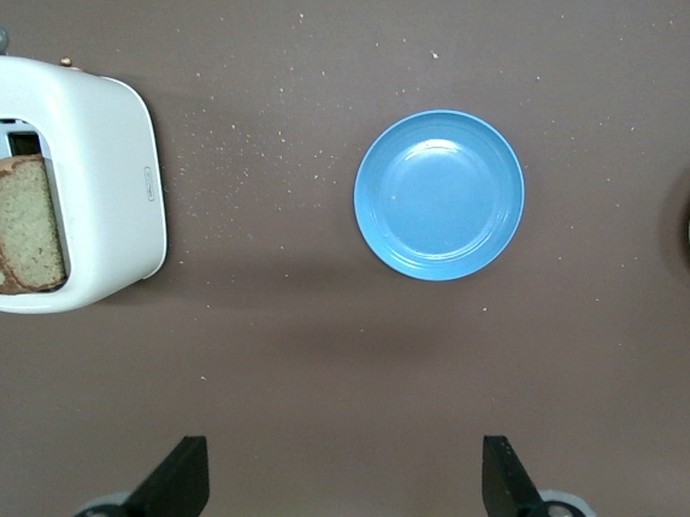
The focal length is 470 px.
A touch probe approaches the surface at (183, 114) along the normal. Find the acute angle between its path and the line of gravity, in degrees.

0°.

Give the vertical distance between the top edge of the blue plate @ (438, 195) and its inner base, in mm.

15 mm.

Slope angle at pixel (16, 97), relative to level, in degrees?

3°.

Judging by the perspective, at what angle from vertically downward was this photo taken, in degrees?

13°.

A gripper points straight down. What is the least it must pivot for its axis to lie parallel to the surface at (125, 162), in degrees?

0°.

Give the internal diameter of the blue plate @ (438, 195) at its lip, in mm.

185 mm.

